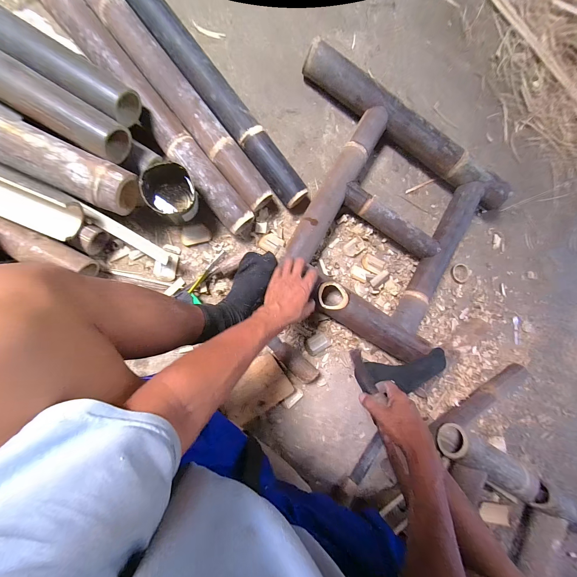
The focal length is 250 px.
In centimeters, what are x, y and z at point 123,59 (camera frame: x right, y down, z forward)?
(-34.3, -47.6, 52.6)

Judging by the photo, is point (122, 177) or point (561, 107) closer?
point (122, 177)

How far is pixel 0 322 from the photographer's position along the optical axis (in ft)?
0.60

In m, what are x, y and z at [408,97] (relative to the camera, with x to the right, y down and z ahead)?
(0.348, -0.554, 0.735)

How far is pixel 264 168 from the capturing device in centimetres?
61.2

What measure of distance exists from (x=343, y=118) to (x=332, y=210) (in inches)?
11.68

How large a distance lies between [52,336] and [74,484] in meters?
0.12

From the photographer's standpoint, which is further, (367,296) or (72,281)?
(367,296)

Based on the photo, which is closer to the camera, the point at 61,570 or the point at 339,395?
the point at 61,570

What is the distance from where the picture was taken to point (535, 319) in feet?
2.66

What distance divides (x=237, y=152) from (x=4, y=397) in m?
0.54

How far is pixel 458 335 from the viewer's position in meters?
0.72

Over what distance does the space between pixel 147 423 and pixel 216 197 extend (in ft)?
1.54

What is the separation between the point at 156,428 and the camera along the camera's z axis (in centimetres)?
21.5

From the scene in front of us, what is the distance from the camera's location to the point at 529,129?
31.44 inches

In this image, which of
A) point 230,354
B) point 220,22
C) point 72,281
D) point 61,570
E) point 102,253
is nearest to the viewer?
point 61,570

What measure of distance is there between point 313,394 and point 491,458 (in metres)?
0.45

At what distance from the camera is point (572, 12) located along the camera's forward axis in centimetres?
81.5

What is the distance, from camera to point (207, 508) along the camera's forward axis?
0.742ft

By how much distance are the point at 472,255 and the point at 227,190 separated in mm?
742

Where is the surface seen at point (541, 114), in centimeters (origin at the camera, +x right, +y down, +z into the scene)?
(79.7, -54.8, 79.5)

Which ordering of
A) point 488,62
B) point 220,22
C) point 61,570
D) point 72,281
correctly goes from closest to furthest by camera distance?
point 61,570 → point 72,281 → point 220,22 → point 488,62

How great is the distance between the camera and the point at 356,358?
55.8 centimetres
